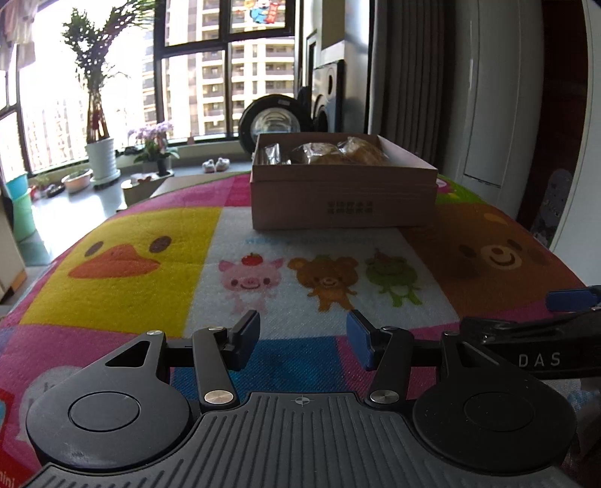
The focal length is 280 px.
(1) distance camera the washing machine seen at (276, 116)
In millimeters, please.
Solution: Approximately 1697 millimeters.
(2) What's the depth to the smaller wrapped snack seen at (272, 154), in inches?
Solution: Approximately 14.1 inches.
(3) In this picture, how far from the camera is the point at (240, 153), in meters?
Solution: Approximately 2.493 meters.
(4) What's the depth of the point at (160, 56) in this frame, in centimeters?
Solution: Approximately 192.9 centimeters.
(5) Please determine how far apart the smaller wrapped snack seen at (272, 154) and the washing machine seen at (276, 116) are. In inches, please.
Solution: Approximately 60.4 inches.
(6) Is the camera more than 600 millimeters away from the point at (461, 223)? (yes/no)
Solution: No.
